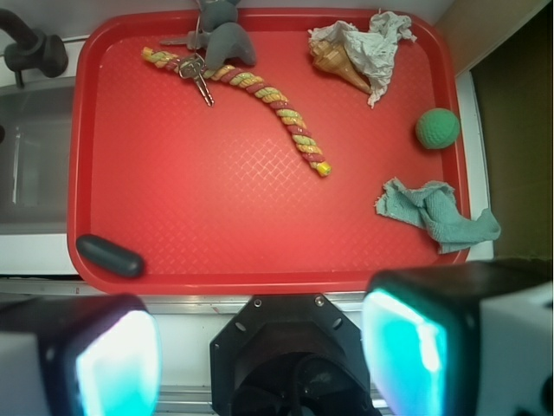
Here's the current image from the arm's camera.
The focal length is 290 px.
If this photo were cropped to just its left half, would most of the nearby round teal-green knitted ball at (437, 128) survive the crop?
a) no b) yes
a
Which direction, left or right, would a camera pan that heads toward the nearby round teal-green knitted ball at (437, 128)?
a) right b) left
a
